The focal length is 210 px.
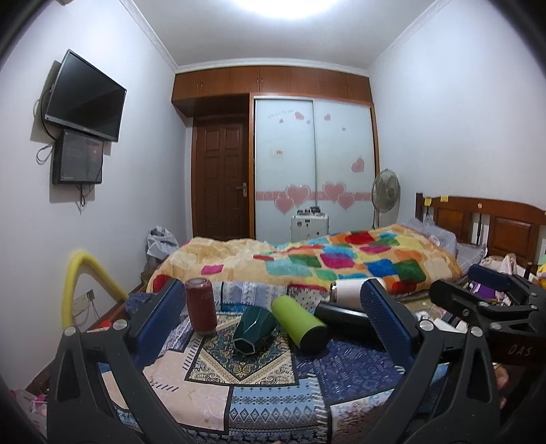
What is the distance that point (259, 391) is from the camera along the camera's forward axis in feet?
0.785

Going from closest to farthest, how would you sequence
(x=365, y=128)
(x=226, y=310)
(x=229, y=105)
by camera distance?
1. (x=226, y=310)
2. (x=365, y=128)
3. (x=229, y=105)

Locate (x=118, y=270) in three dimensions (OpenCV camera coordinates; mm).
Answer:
(-1178, 384, 1238)

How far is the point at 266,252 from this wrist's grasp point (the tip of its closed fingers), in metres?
1.019

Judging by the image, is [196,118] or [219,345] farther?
[196,118]

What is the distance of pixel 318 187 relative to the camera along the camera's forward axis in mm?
2307

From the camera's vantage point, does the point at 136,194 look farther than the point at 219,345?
Yes

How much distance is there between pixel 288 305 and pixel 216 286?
1.139 feet

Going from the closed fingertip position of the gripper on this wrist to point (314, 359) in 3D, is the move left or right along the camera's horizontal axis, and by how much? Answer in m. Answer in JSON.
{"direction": "right", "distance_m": 0.074}

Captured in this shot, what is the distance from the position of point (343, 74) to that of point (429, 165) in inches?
64.86

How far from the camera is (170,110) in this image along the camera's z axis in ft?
6.881

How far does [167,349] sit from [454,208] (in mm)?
1739

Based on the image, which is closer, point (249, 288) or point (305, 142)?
point (249, 288)

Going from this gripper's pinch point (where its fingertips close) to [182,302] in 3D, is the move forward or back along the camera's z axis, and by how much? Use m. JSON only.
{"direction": "back", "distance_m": 0.023}

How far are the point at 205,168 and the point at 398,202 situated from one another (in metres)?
2.504

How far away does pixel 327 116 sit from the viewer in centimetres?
221.5

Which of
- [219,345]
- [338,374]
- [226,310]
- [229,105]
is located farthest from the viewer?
[229,105]

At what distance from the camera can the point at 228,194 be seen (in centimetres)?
286.0

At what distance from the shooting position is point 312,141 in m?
2.252

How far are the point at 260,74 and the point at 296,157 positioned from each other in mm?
1153

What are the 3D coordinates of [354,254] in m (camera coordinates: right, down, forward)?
(0.414, 0.180, 1.017)

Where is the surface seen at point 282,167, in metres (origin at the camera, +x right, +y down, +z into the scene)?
(0.093, -0.581, 2.281)

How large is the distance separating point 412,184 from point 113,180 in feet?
8.380

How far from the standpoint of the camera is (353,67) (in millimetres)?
2088

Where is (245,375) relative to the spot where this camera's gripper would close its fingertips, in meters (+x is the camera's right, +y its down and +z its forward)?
(-0.047, 0.222, 0.144)

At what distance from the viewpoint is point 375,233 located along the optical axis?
1.248 meters

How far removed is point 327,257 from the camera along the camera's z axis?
0.977 meters
